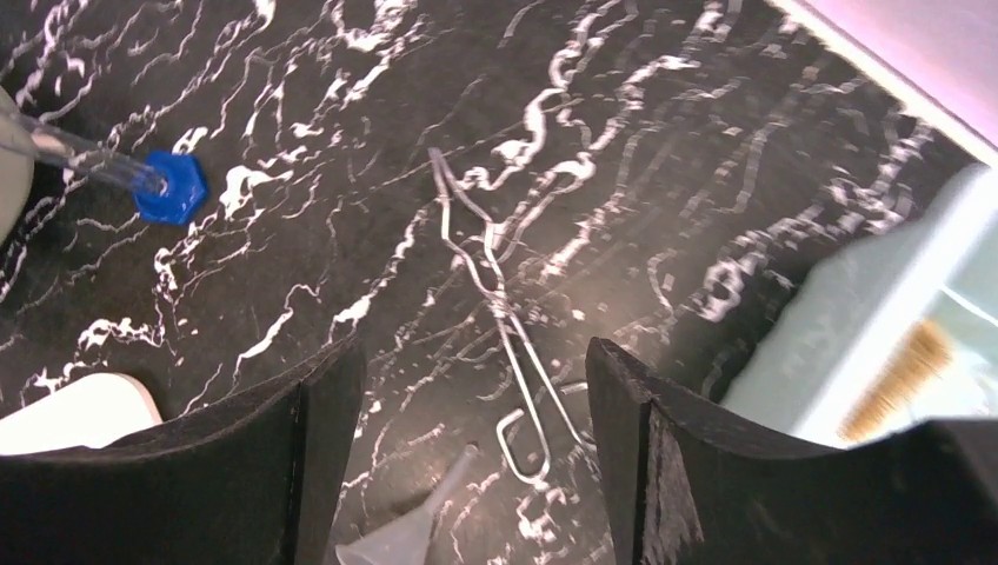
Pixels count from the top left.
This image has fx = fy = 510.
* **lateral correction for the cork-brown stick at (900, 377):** Right
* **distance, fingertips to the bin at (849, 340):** 164 mm
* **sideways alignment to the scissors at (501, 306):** 11 mm to the right
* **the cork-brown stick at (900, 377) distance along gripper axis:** 75 mm
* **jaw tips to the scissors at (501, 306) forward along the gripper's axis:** 134 mm
